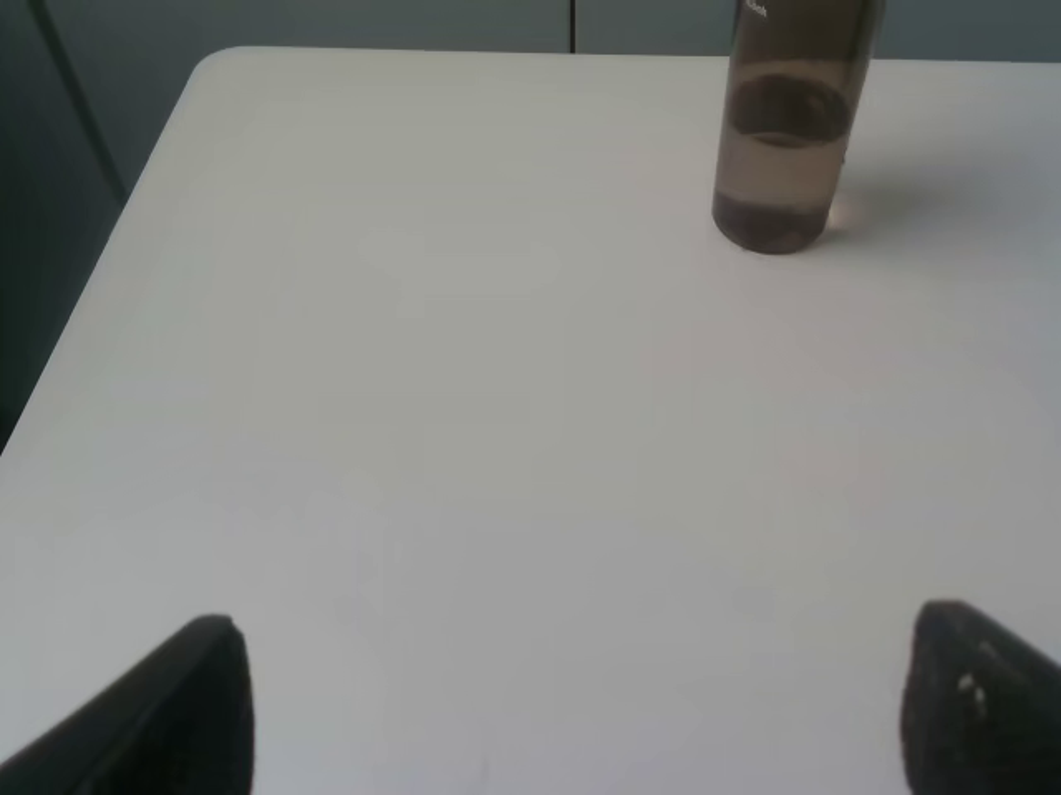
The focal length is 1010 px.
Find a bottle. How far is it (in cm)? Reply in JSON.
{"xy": [783, 149], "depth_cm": 44.3}
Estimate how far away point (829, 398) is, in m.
0.408
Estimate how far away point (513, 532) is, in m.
0.364
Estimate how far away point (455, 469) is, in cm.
38.4
